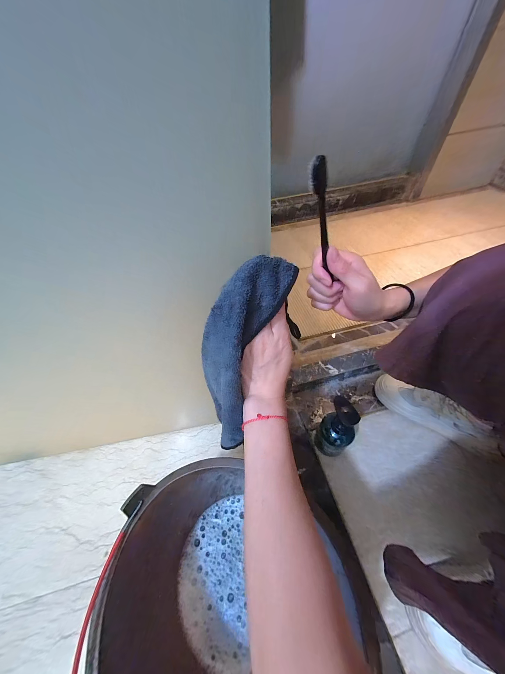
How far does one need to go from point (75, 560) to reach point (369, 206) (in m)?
1.64

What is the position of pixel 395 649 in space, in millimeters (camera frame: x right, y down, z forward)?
(202, 443, 306)

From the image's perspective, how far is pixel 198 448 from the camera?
488mm

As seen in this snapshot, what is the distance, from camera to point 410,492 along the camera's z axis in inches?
16.55

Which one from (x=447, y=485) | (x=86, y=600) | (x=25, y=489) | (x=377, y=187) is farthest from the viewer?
(x=377, y=187)

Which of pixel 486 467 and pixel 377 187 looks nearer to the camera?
pixel 486 467

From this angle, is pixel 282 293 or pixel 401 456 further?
pixel 401 456

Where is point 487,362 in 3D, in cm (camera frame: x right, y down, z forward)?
(23.1, 2.5, 21.2)

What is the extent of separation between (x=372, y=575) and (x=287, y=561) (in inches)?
13.57

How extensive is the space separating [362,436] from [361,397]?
3.58 inches

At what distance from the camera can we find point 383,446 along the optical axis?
18.59 inches

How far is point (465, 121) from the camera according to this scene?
3.312 ft

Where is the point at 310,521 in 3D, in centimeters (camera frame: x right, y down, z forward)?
(5.1, 16.1, 18.8)

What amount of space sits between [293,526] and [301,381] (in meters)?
0.38

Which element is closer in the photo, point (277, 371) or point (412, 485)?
point (277, 371)

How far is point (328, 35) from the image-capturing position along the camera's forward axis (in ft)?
2.06

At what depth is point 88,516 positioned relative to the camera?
1.386 feet

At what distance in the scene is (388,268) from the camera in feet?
2.74

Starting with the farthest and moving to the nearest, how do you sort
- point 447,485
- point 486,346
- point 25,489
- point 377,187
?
point 377,187 > point 25,489 > point 447,485 > point 486,346

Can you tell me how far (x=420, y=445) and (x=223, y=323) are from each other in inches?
20.74

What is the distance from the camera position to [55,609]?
34.8 cm

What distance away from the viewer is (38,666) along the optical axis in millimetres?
312

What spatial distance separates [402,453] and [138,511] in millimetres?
502
